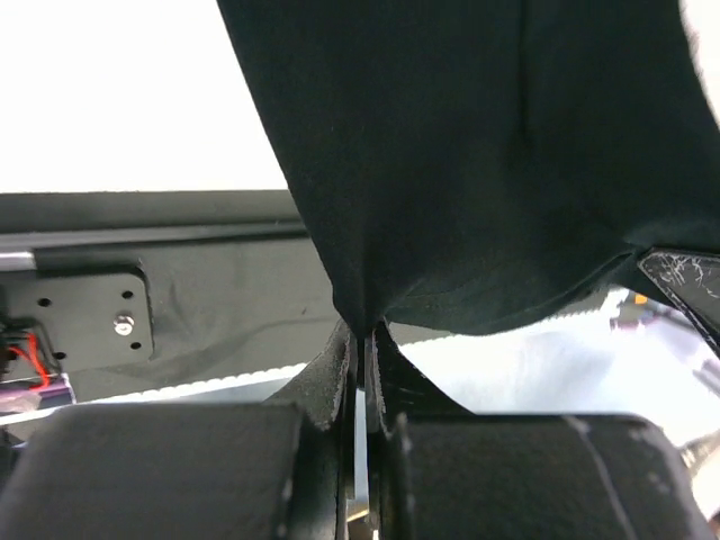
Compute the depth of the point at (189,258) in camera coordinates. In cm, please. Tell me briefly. Seen from the camera, the point at (189,258) lies at a depth of 26.6 cm.
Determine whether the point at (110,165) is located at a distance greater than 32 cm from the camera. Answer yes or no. No
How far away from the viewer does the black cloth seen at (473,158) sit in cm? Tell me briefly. Along the camera's viewing axis, the black cloth seen at (473,158) is 25.5 cm out.
